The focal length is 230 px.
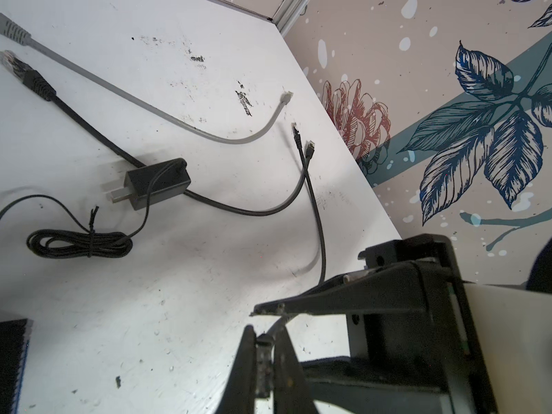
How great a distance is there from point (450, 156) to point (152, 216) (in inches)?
24.52

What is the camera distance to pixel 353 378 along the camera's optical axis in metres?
0.109

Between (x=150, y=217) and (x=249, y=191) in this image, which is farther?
(x=249, y=191)

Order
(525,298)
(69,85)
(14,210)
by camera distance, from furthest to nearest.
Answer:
(69,85)
(14,210)
(525,298)

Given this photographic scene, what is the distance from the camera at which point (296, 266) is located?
0.324 m

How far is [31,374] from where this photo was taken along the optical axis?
138 mm

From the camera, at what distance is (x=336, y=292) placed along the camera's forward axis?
0.383ft

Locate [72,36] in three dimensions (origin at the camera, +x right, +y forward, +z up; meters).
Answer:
(-0.219, 0.234, 0.172)

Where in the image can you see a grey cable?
(148, 104)

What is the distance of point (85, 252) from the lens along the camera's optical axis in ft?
0.545

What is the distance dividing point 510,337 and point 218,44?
19.19 inches

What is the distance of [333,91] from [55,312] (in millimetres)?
689

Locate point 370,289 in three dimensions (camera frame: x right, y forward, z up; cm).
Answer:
(4.6, 11.7, -3.8)

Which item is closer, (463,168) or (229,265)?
(229,265)

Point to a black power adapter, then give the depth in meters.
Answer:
(157, 183), 0.199 meters

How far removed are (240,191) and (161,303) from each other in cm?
15.6

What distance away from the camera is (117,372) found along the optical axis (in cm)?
16.5

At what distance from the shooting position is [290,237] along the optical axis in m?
0.339

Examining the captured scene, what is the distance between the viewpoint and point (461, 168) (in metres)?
0.546
